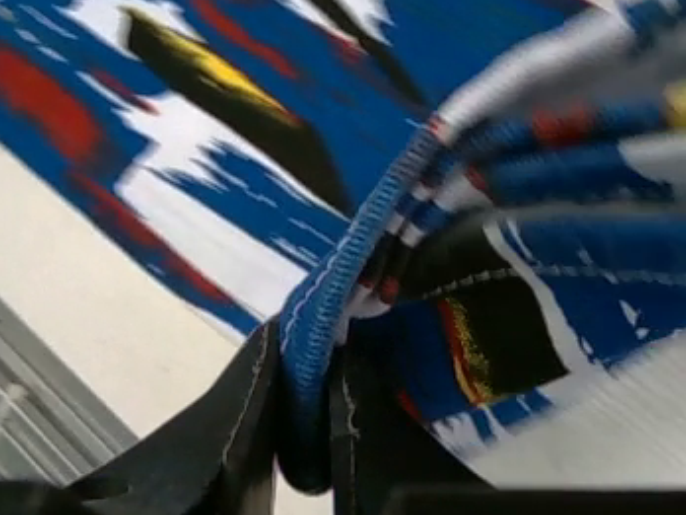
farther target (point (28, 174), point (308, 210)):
point (28, 174)
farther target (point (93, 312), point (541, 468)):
point (93, 312)
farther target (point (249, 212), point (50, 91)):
point (50, 91)
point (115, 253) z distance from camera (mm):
374
